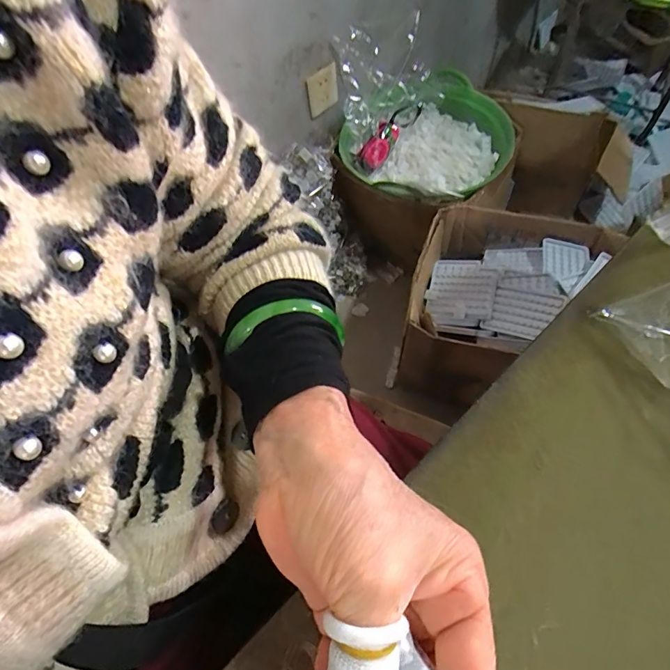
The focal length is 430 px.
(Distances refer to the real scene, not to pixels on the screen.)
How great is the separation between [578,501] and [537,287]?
0.642 metres

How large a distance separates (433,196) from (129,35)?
0.785 m

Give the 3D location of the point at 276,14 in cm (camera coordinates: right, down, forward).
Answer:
(-11.4, -62.8, 83.6)

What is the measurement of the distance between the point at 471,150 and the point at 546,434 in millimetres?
890

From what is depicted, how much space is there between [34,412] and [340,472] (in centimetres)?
11.0

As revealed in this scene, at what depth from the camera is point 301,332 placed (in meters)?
0.232

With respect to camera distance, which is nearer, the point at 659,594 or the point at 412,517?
the point at 412,517

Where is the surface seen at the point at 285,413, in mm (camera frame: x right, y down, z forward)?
(-23, 37, 199)

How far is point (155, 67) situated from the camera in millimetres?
171

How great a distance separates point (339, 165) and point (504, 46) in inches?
39.64

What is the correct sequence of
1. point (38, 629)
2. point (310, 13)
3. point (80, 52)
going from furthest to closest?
point (310, 13) > point (38, 629) > point (80, 52)

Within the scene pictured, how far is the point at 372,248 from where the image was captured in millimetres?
1172

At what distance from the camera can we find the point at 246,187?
0.266 m

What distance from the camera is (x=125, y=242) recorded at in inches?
7.04

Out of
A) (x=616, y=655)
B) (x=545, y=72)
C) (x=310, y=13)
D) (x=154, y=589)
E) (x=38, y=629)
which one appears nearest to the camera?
(x=38, y=629)

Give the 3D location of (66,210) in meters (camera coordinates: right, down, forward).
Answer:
(-0.100, -0.046, 0.159)

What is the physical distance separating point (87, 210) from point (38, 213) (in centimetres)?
1.9

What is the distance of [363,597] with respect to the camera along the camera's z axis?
0.140 metres

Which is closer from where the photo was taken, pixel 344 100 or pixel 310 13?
pixel 310 13

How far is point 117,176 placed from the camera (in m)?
0.165

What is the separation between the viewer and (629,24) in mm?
1097

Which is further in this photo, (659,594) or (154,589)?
(154,589)

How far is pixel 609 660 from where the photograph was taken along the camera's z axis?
20.5cm
